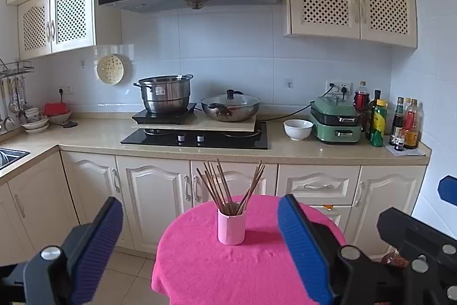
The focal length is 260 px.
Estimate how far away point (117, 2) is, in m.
1.153
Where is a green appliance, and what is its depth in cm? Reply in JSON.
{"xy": [335, 119], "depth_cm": 113.0}
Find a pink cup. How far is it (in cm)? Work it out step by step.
Location: (231, 227)
Opposite edges: (217, 227), (245, 227)
Size in pixels = 245 − 217 = 28 px
Physical size ≈ 8.0 cm
Depth = focal length × physical size ÷ size in pixels = 260 × 8.0 ÷ 28 = 74.3 cm
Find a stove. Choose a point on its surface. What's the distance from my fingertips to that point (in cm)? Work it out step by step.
Where the fingertips would meet: at (199, 200), depth ≈ 13.1 cm
Stove: at (145, 136), depth ≈ 143.6 cm
Forward = object depth − fingertip depth = 143.6 − 13.1 = 130.5 cm
Right of the fingertips ≈ -29.7 cm
Down from the fingertips ≈ -0.7 cm
Total distance = √(forward² + right² + down²) = √(130.5² + (-29.7)² + (-0.7)²) = 133.8 cm
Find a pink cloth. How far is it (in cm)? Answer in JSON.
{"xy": [247, 302], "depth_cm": 51.4}
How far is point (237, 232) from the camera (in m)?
0.713
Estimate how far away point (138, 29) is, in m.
1.659
